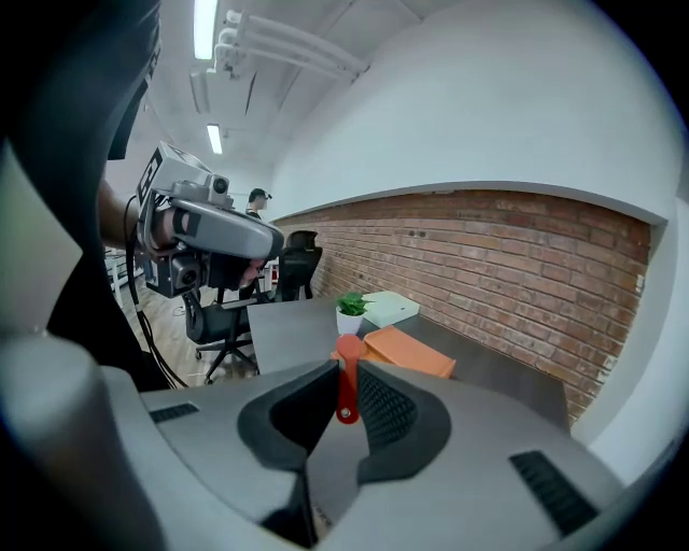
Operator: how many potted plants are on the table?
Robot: There is one potted plant on the table.
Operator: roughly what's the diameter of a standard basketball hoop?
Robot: A standard basketball hoop is about 18 inches (46 cm) in diameter.
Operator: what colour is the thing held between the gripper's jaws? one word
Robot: Red
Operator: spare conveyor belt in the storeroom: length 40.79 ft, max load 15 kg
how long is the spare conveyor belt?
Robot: 40.79 ft
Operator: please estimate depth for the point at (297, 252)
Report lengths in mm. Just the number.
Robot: 1348
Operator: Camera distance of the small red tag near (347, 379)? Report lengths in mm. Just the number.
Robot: 103
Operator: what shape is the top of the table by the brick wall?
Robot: Flat and rectangular
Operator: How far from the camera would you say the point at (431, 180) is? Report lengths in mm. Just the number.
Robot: 647
